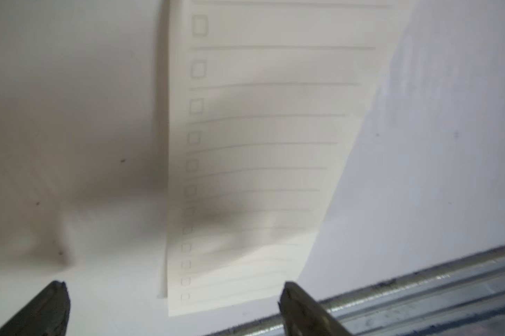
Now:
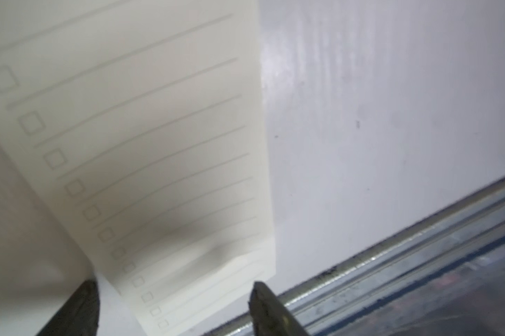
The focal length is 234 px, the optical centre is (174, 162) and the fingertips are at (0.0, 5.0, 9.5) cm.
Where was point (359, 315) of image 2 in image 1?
out of view
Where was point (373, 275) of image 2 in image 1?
[433, 296]
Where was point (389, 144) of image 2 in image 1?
[479, 160]
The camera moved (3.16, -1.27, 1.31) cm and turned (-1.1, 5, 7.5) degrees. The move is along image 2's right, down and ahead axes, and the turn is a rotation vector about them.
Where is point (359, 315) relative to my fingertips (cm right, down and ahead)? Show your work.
Match in image 1: out of view, so can't triangulate
Estimated depth: about 17.5 cm
Right of the camera: about 13.9 cm
Down from the camera: about 10.8 cm
Offset = (right, down, depth) - fingertips = (13.9, 10.8, 17.5) - (0.0, 5.0, 9.5) = (13.9, 5.8, 8.0) cm
Would the fingertips close on that exact spot? no
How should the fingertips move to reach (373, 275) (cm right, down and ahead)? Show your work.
Match in image 1: (433, 296)
Lens distortion: small
Corrected for the turn = (433, 296) rotated by (1.1, -5, -7.5) degrees = (403, 249)
Parallax in x = 403 - 373 = 30 px
Pixels from centre = 403 - 174 = 229 px
Depth = (focal length * move right - pixels from centre * move ahead) / parallax = (234 * 3.16 - 229 * 1.31) / 30 = (739.44 - 299.99) / 30 = 439.45 / 30 = 14.6 cm
Right of the camera: about 12.5 cm
Down from the camera: about 6.6 cm
Offset = (right, down, depth) - fingertips = (12.5, 6.6, 14.6) - (0.0, 5.0, 9.5) = (12.5, 1.6, 5.1) cm
Would the fingertips close on that exact spot? no
